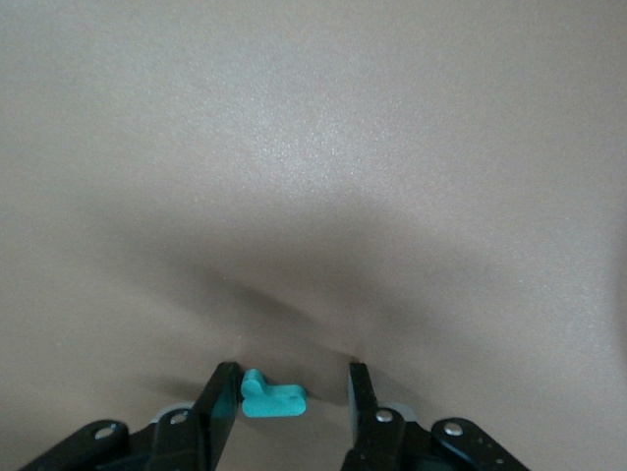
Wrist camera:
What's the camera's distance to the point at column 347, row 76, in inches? 5.7 in
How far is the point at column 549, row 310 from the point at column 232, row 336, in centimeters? 13.2 cm
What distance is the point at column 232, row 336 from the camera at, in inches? 6.1 in
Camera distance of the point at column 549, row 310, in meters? 0.157 m
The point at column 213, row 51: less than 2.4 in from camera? no
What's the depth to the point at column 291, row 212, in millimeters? 150 mm
